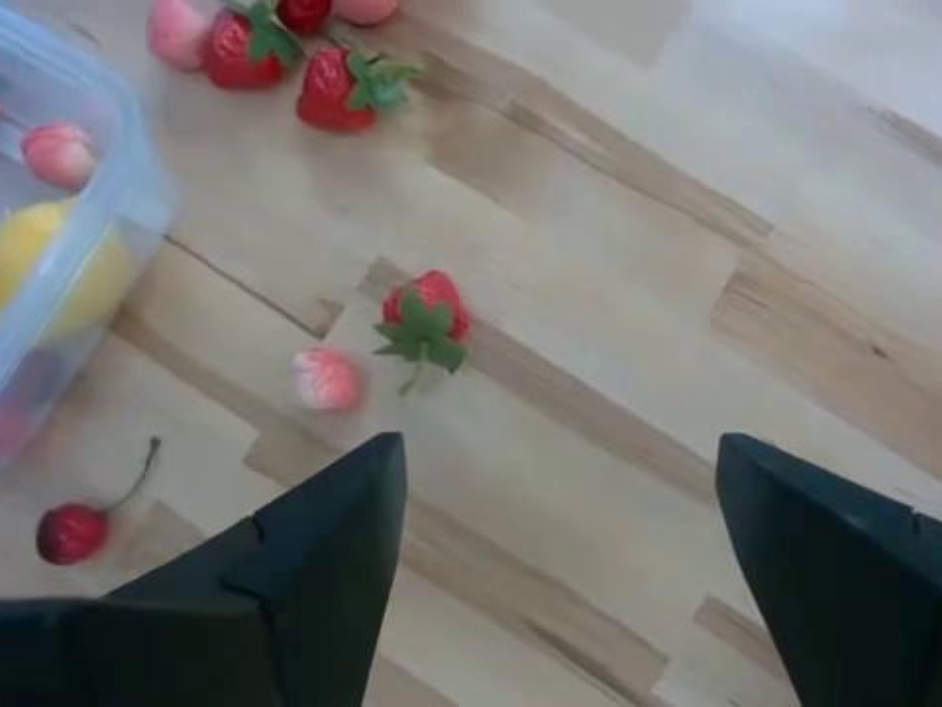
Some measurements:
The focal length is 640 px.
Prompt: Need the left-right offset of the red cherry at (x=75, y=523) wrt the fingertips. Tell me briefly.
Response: Around 6.9 in to the left.

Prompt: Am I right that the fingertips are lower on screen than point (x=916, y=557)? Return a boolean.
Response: False.

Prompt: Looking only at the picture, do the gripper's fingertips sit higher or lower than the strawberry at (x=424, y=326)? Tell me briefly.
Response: In the picture, the gripper's fingertips appear lower than the strawberry at (x=424, y=326).

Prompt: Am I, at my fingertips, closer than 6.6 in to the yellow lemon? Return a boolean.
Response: false

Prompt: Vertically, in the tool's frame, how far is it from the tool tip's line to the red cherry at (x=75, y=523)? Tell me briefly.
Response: Shift 3.4 in down to line up.

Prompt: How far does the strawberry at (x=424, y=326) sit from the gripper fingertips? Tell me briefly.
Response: 5.4 in, roughly.

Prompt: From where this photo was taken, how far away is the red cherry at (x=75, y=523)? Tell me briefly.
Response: Its depth is about 9.3 in.

